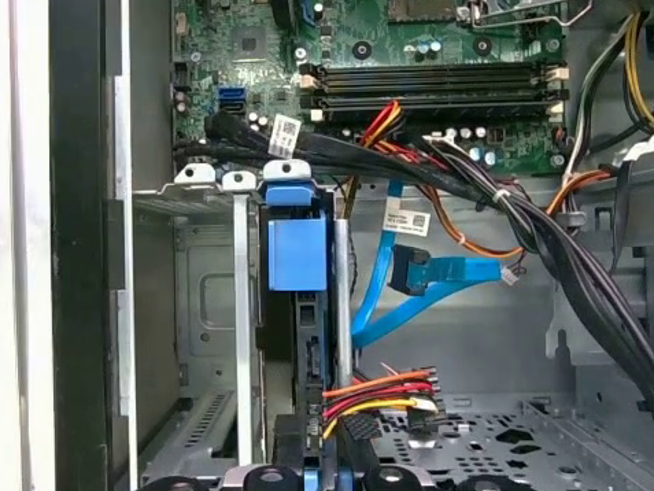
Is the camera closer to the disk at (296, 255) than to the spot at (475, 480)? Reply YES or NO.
NO.

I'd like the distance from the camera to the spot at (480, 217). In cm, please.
It's about 35.5 cm away.

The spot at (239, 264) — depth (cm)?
20.3 cm, roughly.

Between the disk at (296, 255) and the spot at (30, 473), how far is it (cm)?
~28.9 cm

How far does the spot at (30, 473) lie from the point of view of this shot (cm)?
Estimated at 35.7 cm.

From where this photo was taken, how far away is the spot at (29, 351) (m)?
It's roughly 0.354 m from the lens.

